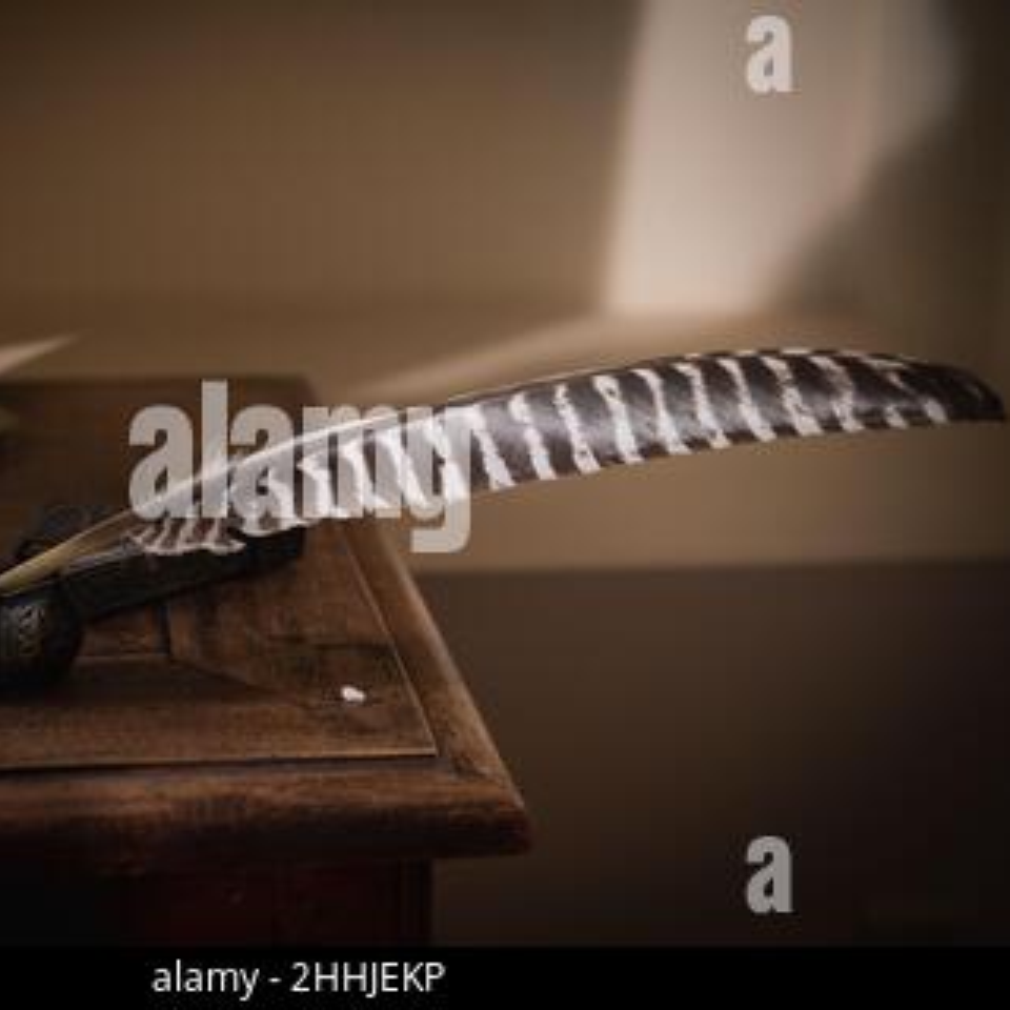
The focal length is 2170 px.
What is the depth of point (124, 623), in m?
0.70
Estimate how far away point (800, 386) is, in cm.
66.8
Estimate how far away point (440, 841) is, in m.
0.58
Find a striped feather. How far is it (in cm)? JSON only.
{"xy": [617, 427], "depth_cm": 65.8}
